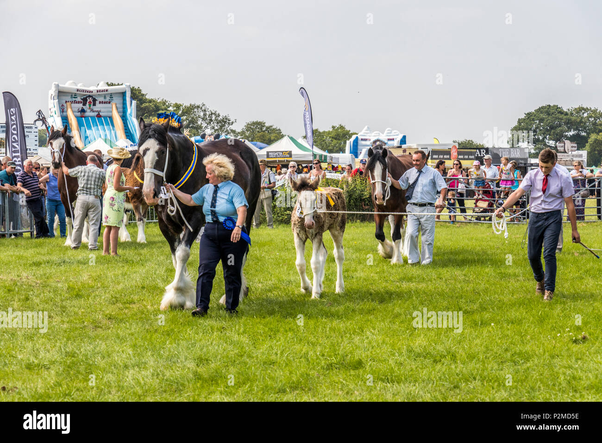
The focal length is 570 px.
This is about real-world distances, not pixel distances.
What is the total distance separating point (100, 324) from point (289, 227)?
1199 centimetres

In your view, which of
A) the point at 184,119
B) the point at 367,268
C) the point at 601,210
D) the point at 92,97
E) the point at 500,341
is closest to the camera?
the point at 500,341

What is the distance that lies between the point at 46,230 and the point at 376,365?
13.9 meters

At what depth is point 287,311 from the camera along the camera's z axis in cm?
720

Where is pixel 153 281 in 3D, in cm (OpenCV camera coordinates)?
(-234, 96, 906)

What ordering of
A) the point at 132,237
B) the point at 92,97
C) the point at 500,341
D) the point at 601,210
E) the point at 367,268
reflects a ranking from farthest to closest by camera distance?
the point at 92,97 → the point at 601,210 → the point at 132,237 → the point at 367,268 → the point at 500,341

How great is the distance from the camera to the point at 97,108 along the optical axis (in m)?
35.9

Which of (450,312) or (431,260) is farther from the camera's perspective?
(431,260)

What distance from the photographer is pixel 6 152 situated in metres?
19.9

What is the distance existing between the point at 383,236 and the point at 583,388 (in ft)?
21.6

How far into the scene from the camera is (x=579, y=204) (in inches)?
810

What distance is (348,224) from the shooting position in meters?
18.9

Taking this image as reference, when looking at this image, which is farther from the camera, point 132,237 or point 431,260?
point 132,237

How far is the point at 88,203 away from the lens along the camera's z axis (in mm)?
12664

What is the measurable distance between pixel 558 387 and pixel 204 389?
9.35ft

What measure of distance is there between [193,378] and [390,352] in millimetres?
1872

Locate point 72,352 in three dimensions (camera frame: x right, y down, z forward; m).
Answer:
(-2.24, 1.28, 5.58)

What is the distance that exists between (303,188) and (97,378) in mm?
4053

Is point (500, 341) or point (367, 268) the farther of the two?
point (367, 268)

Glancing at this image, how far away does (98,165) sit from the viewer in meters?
13.8

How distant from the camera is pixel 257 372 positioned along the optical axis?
194 inches

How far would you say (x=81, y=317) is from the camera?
7051mm

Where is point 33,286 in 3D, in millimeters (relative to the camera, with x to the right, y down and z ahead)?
(-4134, 999, 8812)
